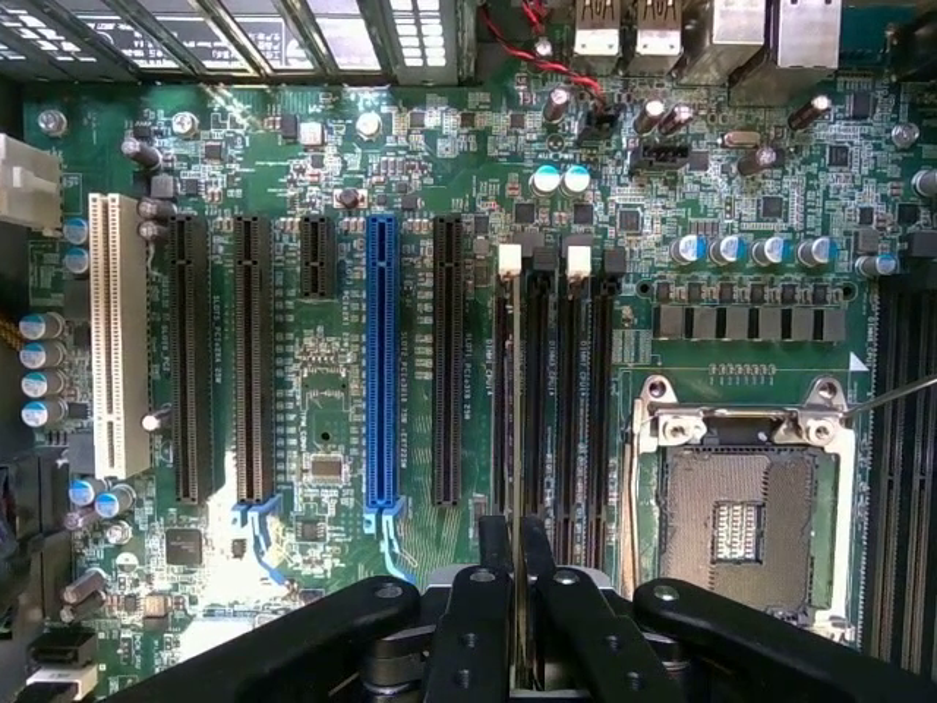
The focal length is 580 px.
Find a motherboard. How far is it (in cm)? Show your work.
Pixel: (372, 318)
Endpoints: (60, 390), (875, 349)
Span in the image = √((875 - 60)² + (390 - 349)²) = 816 px
Physical span ≈ 26.5 cm
Distance = focal length × physical span / span in the image = 580 × 26.5 / 816 = 18.8 cm
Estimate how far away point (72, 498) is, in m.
0.180
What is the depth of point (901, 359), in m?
0.183
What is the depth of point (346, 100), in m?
0.182
